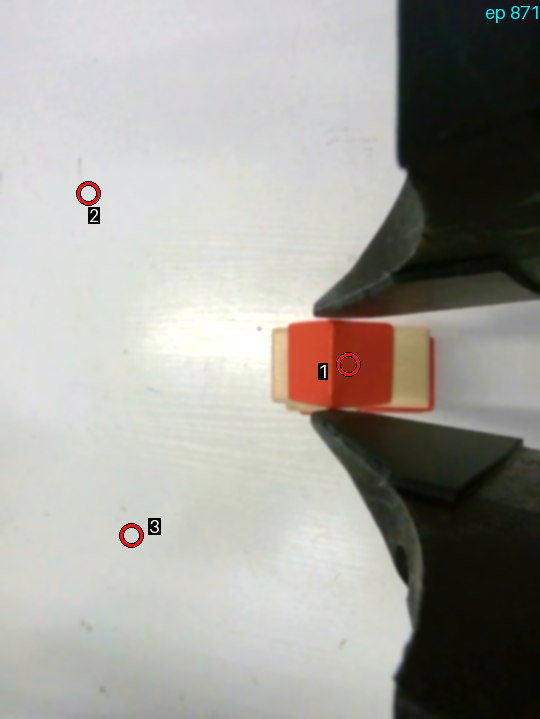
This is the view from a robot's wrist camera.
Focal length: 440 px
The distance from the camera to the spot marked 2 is 28 centimeters.
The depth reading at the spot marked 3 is 27 centimeters.
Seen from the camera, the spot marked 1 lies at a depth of 15 centimeters.
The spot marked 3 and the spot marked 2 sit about 22 centimeters from each other.
